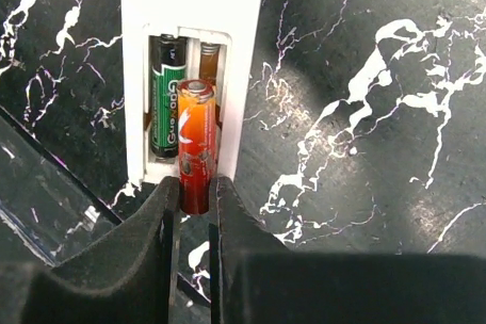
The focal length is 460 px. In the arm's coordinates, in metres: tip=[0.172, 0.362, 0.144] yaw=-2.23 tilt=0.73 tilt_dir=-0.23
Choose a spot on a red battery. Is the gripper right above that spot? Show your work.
Red battery: at (197, 148)
Going straight down, the gripper lands at: (194, 186)
Gap right in the image ~ 0.006 m
Gap up in the image ~ 0.016 m
Image right, in the arm's axes = (cos(yaw), sin(yaw)) = (cos(-2.23), sin(-2.23)) = (-0.612, -0.790)
Image up, in the arm's axes = (-sin(yaw), cos(yaw)) = (0.790, -0.612)
Move = gap right * image right + gap up * image up = 0.006 * (-0.612, -0.790) + 0.016 * (0.790, -0.612) = (0.009, -0.015) m
Target = tip + move = (0.172, 0.362) + (0.009, -0.015) = (0.181, 0.347) m
Distance to move = sqrt(0.009**2 + (-0.015)**2) = 0.017 m
Lined up (within 0.02 m)? 0.017 < 0.02, so yes
